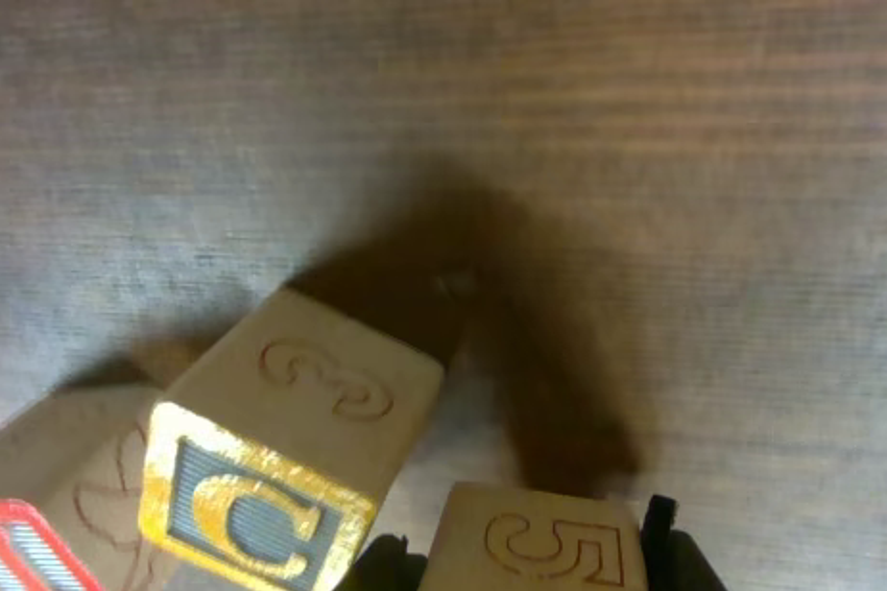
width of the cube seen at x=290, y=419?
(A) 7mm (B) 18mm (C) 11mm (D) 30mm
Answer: (D) 30mm
